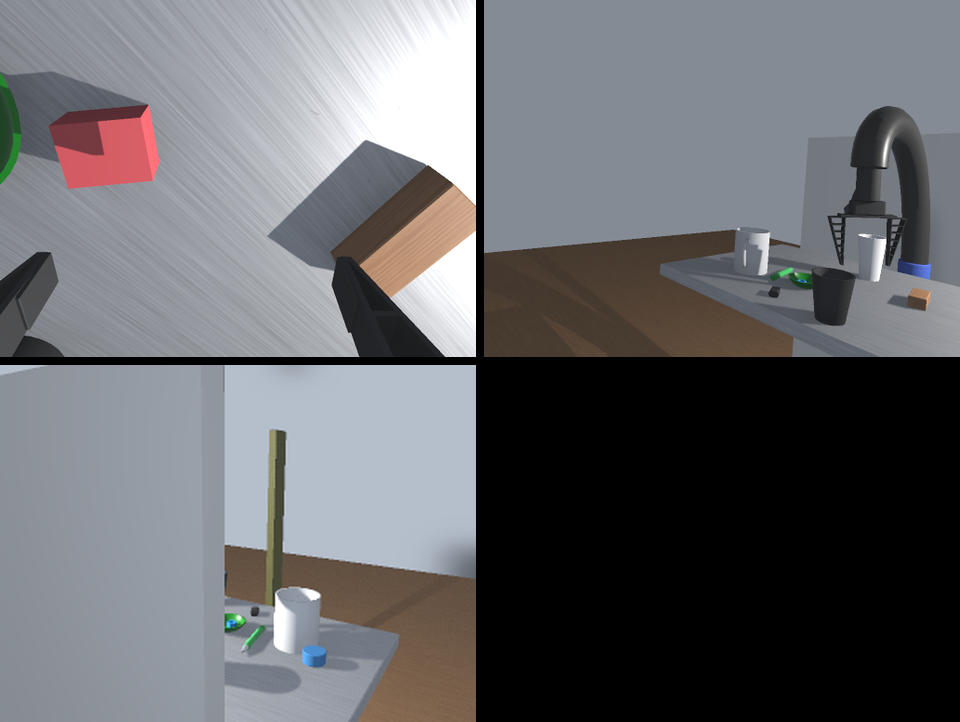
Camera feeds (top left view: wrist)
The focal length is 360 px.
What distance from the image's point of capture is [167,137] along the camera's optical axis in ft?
0.588

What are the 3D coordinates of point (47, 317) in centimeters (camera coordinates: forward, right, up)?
(22.5, -12.0, -8.7)

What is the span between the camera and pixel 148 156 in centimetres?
15.9

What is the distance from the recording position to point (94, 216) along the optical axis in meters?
0.196

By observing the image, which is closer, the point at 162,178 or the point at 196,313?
the point at 162,178

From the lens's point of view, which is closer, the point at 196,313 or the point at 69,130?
the point at 69,130

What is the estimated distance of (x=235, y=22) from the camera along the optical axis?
159 millimetres

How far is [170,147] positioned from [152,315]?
11.7 cm

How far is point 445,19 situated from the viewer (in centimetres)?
16.4

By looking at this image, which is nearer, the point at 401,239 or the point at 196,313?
the point at 401,239

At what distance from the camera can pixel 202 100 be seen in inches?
6.79

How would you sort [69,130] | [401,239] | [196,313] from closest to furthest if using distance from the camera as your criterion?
[69,130] → [401,239] → [196,313]

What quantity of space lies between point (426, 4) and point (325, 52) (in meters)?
0.047

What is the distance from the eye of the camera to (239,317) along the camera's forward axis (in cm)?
23.5

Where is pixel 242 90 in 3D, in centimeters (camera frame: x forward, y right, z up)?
(17.2, 0.2, 4.2)

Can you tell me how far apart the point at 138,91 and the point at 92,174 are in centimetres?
4.4

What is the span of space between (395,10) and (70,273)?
22.0 centimetres

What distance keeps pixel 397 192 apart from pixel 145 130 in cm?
13.9

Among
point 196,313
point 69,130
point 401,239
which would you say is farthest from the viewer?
point 196,313

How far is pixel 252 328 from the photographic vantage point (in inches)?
9.45

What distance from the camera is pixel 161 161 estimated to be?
184 millimetres

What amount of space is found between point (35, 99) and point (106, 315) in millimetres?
139

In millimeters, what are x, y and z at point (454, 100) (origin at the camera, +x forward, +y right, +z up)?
(181, 108, 39)
